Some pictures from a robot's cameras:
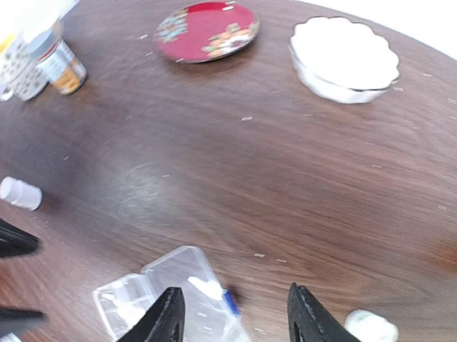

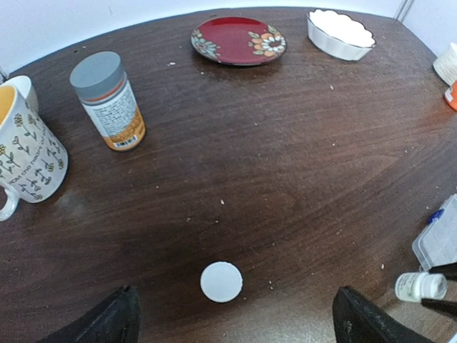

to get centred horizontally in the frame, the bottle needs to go right.
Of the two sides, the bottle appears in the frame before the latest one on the left.
